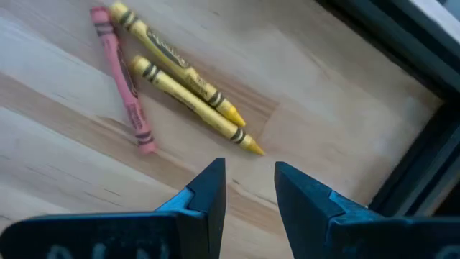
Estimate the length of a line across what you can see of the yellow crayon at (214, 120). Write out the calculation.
Actual span ≈ 9.3 cm
Edges: (133, 60), (262, 155)
Span in the image = √((262 − 133)² + (155 − 60)²) = 160 px
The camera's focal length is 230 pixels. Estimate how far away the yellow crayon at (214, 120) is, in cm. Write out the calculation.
Distance = focal length × actual span ÷ span in the image = 230 × 9.3 ÷ 160 = 13.4 cm
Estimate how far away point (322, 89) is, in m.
0.15
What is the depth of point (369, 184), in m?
0.17
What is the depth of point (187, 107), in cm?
13.9
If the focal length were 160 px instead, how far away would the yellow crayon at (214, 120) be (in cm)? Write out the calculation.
Distance = focal length × actual span ÷ span in the image = 160 × 9.3 ÷ 160 = 9.3 cm
